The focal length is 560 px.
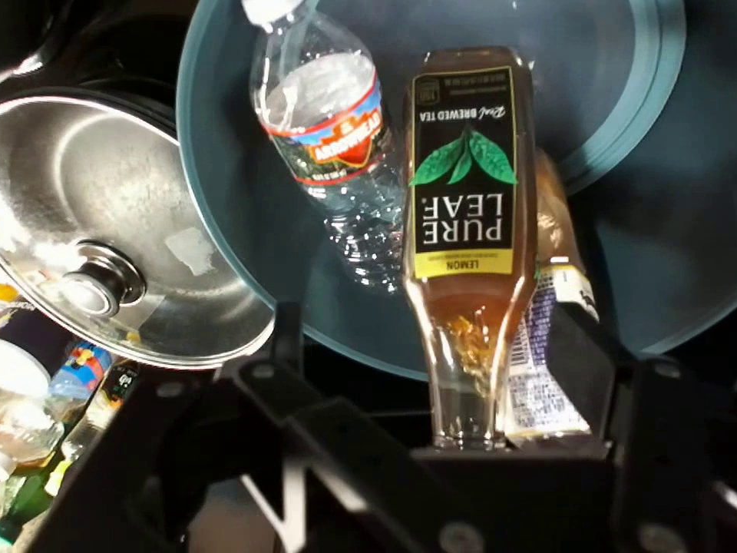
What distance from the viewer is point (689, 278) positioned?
31.5cm

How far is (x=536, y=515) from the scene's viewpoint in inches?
3.37

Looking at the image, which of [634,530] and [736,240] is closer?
[634,530]

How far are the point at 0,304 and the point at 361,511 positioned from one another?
0.72 m

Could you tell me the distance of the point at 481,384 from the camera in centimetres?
22.6

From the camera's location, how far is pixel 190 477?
0.11 metres

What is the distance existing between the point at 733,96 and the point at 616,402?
21.8 centimetres

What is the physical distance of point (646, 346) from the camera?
1.063 feet

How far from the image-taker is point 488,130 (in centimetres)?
23.9

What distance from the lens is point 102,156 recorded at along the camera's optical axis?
0.45 meters

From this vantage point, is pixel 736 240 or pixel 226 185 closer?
pixel 736 240

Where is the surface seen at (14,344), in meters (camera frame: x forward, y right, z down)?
(0.543, -0.357, 0.069)

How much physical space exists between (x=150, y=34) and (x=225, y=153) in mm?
151

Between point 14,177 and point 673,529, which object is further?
point 14,177

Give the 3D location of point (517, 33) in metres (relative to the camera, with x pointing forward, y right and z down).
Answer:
(0.324, 0.083, -0.137)

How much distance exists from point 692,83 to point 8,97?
405 millimetres

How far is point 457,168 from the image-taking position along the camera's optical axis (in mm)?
237
